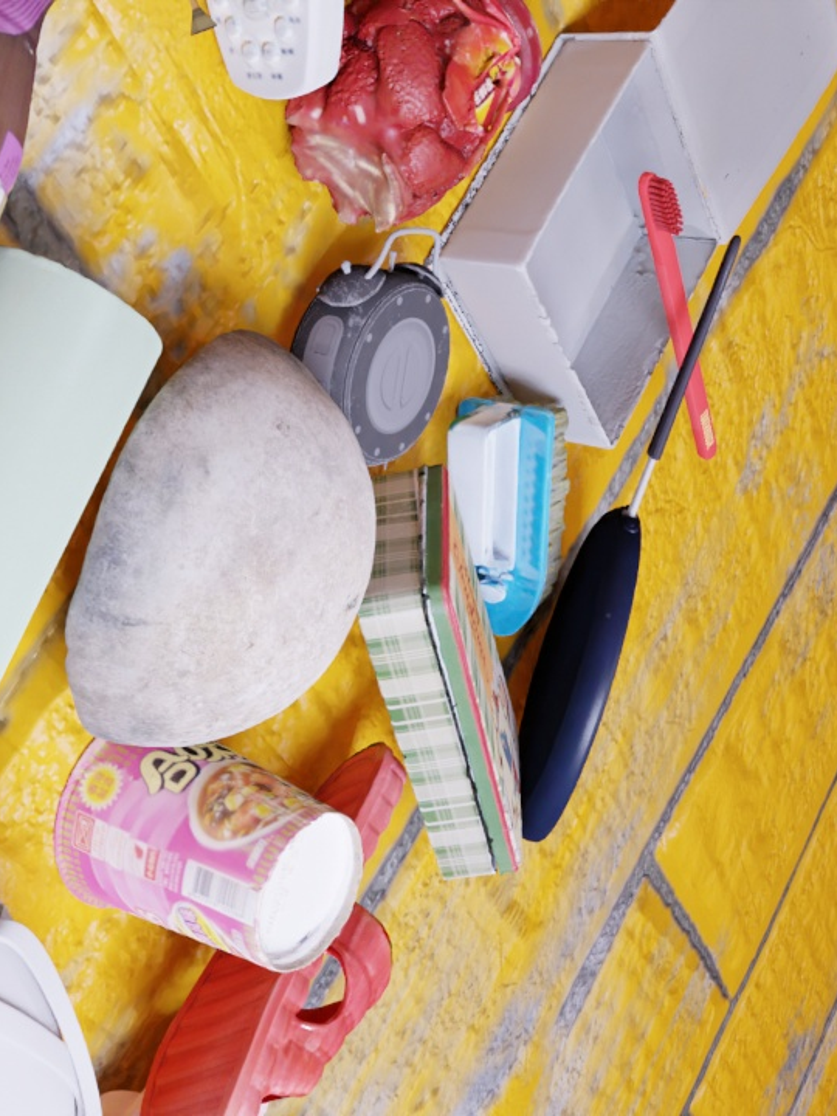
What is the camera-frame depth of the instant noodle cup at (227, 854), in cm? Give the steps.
Edge pixels: (62, 792), (356, 899)
Actual size parallel to the image plane ≈ 13.7 cm
Size in pixels = sqrt((356 - 62)^2 + (899 - 792)^2) = 313 px
Focal length ≈ 1420 px
Distance from the camera = focal length * actual size / size in pixels = 1420 * 13.7 / 313 = 62.2 cm
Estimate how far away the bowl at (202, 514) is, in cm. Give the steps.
Edge pixels: (265, 335), (142, 747)
Actual size parallel to the image plane ≈ 17.4 cm
Size in pixels = sqrt((265 - 142)^2 + (747 - 335)^2) = 430 px
Distance from the camera = focal length * actual size / size in pixels = 1420 * 17.4 / 430 = 57.5 cm
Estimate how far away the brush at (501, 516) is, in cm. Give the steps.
Edge pixels: (504, 400), (504, 636)
Actual size parallel to the image plane ≈ 13.0 cm
Size in pixels = 636 - 400 = 236 px
Distance from the camera = focal length * actual size / size in pixels = 1420 * 13.0 / 236 = 78.2 cm
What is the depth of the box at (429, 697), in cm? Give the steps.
Edge pixels: (380, 476), (497, 873)
Actual size parallel to the image plane ≈ 21.4 cm
Size in pixels = sqrt((497 - 380)^2 + (873 - 476)^2) = 414 px
Distance from the camera = focal length * actual size / size in pixels = 1420 * 21.4 / 414 = 73.4 cm
